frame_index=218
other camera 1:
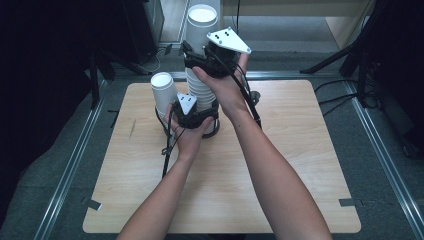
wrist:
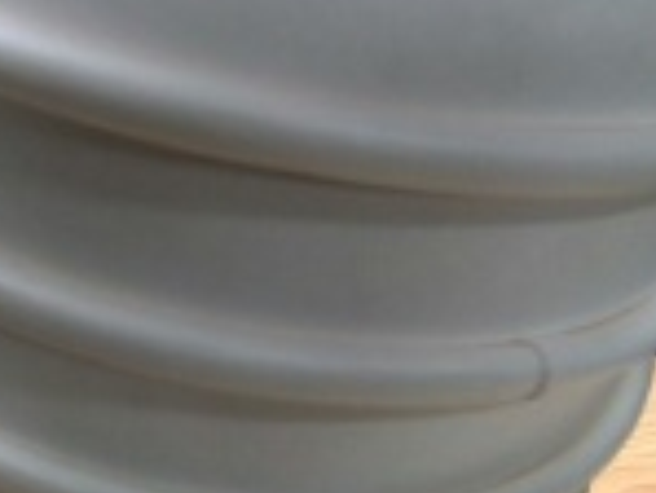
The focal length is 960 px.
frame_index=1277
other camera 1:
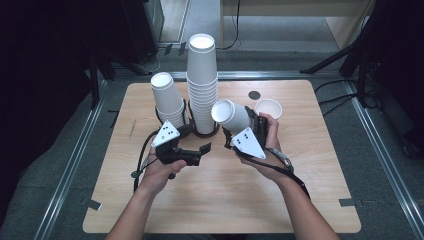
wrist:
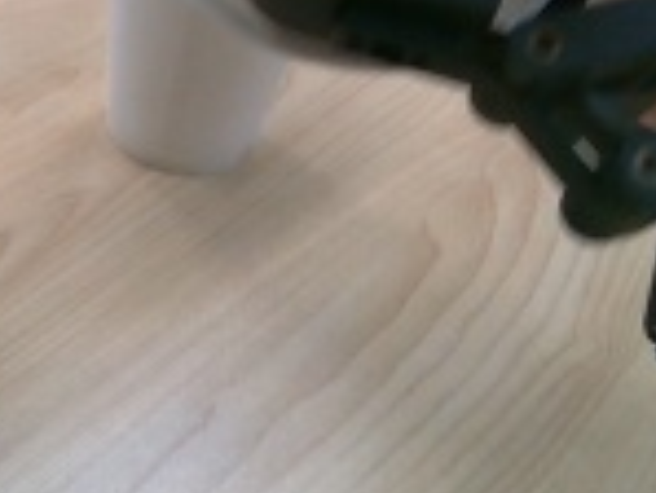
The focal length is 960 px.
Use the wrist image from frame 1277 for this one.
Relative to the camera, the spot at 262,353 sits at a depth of 12 inches.
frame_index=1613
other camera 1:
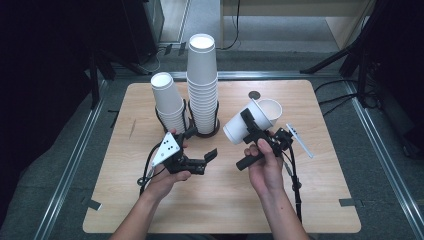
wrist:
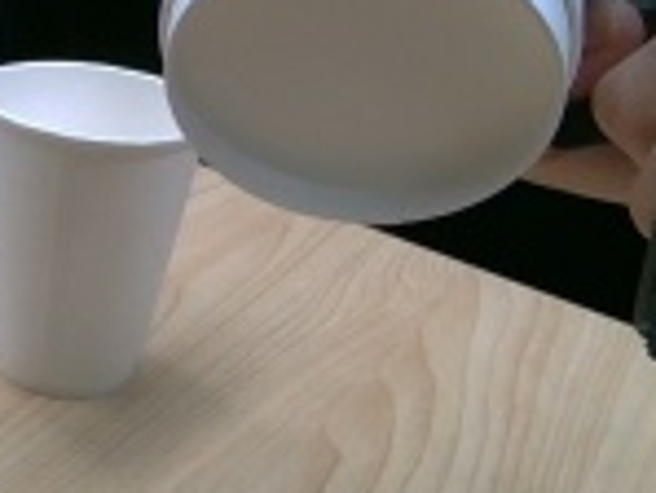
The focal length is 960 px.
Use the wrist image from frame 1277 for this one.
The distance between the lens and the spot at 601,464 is 13 inches.
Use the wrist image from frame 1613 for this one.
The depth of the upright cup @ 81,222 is 12 inches.
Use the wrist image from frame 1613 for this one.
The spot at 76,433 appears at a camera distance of 13 inches.
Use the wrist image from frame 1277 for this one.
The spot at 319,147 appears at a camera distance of 16 inches.
